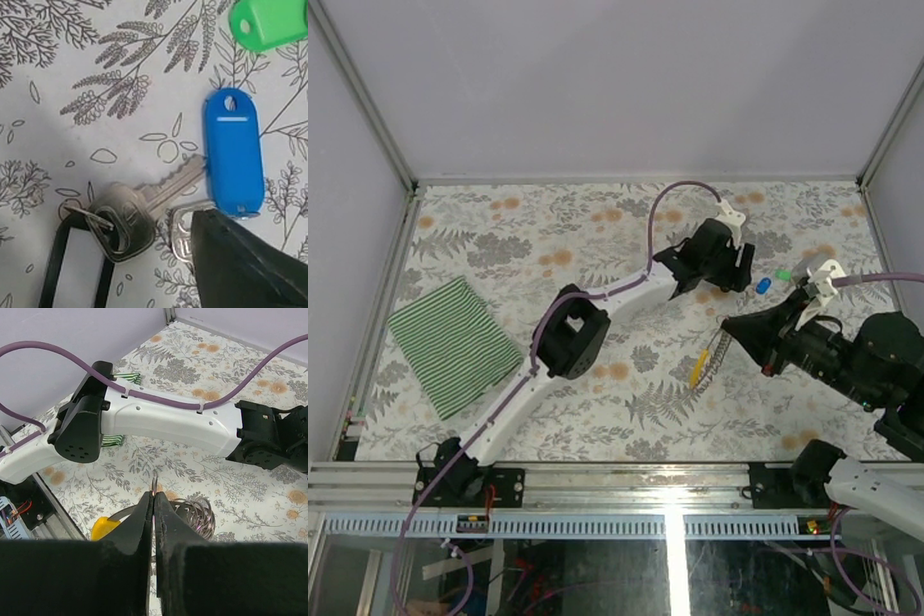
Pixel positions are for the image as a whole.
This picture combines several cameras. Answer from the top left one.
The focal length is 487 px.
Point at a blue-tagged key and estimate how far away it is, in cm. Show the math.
Location: (233, 150)
Opposite edges: (205, 154), (261, 149)
Size in pixels = √((261 - 205)² + (154 - 149)²) = 56 px
Physical size ≈ 2.1 cm
Depth = focal length × physical size / size in pixels = 487 × 2.1 / 56 = 18.3 cm
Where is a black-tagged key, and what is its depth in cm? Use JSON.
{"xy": [75, 275], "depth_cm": 15.8}
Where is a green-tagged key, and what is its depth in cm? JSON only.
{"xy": [275, 16], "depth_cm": 19.0}
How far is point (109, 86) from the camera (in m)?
0.168
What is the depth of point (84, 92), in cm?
16.5
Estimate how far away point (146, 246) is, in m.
0.167
